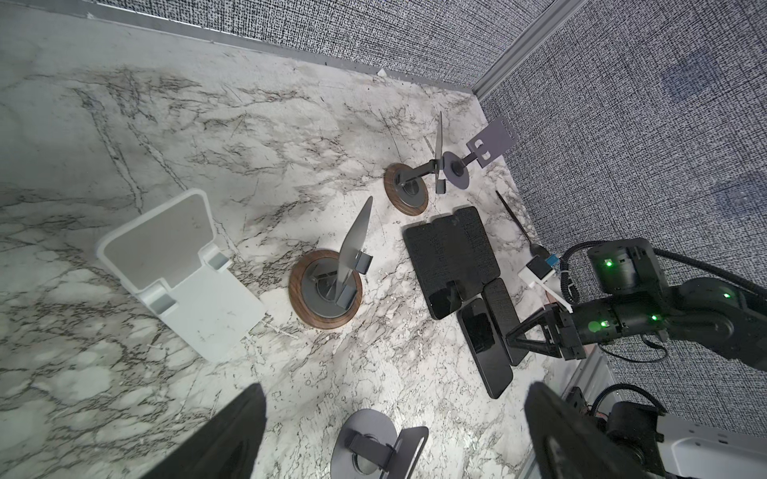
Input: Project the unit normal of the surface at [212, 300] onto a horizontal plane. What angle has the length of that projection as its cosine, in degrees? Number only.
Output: 89
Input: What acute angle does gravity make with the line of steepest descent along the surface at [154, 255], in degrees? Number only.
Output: 12
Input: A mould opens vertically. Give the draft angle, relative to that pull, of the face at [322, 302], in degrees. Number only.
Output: 84
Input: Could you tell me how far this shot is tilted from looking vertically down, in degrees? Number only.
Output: 39
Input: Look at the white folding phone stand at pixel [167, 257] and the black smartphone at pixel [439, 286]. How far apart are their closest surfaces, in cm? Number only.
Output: 22.7
